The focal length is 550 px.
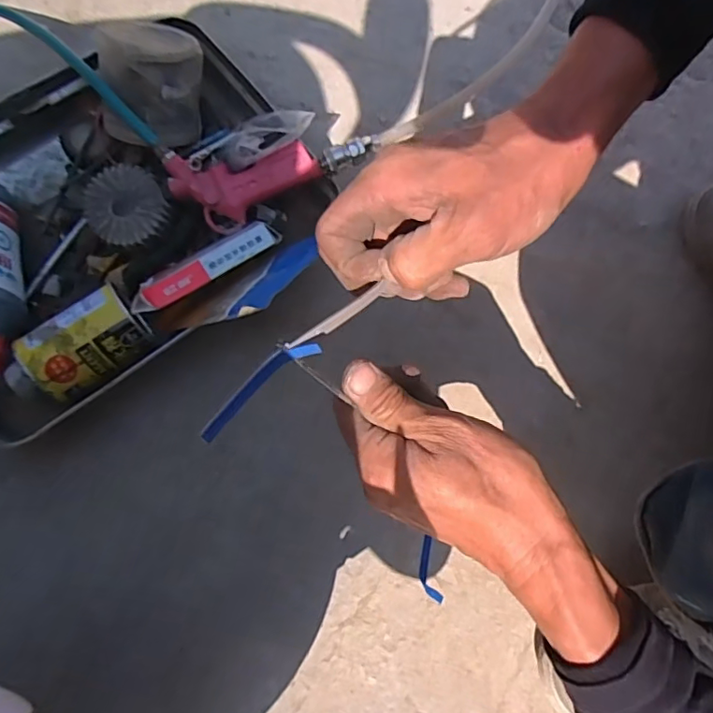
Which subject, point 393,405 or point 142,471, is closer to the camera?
point 393,405

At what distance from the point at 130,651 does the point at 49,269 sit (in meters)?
0.337

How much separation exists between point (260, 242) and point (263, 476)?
0.200m

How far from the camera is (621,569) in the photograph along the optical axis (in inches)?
17.96

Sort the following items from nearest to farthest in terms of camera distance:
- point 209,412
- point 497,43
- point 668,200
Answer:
1. point 209,412
2. point 668,200
3. point 497,43

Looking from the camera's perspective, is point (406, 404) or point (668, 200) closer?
point (406, 404)

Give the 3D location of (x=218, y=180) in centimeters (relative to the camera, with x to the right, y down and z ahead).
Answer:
(-11.8, -15.1, 47.0)

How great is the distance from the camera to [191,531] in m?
0.459

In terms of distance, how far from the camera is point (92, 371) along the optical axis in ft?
1.444

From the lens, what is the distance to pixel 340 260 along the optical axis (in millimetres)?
278

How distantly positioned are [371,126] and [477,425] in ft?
1.398

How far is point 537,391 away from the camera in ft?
1.673

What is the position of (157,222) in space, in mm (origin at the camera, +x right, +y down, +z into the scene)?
(-166, -112, 459)

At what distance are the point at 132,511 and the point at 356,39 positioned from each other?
550mm

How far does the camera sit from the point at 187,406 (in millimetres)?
494

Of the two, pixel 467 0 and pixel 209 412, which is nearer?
pixel 209 412

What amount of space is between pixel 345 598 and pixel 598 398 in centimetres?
29.4

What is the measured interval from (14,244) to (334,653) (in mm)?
439

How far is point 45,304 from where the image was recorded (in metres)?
0.502

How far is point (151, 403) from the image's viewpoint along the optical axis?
49.2cm

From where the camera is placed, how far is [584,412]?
0.512 meters

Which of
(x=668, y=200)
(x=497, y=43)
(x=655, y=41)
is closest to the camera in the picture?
(x=655, y=41)

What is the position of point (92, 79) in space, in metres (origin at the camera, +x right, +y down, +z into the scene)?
(-0.227, -0.239, 0.471)
